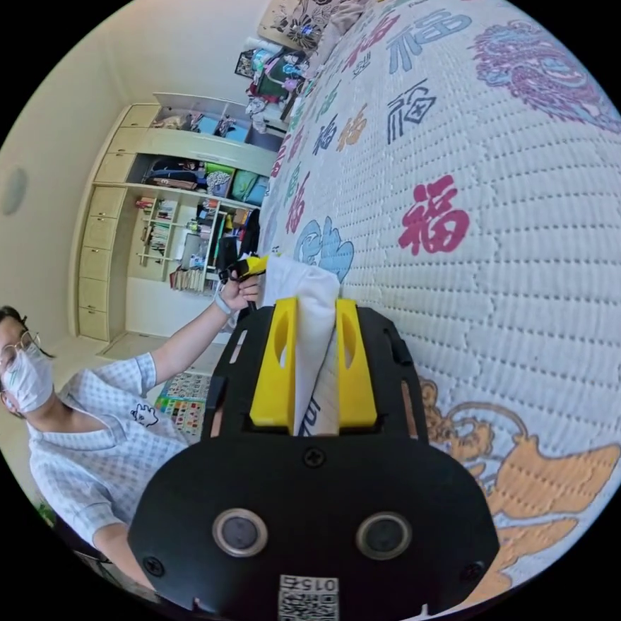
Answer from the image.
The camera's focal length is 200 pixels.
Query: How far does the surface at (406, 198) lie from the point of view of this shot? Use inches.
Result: 3.8 inches or so.
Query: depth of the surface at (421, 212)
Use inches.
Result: Depth: 3.5 inches.
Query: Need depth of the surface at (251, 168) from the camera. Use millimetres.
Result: About 1831 millimetres.
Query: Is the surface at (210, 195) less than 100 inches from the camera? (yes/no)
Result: Yes
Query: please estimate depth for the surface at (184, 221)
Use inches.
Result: 82.8 inches.
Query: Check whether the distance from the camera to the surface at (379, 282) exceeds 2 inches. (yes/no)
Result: Yes
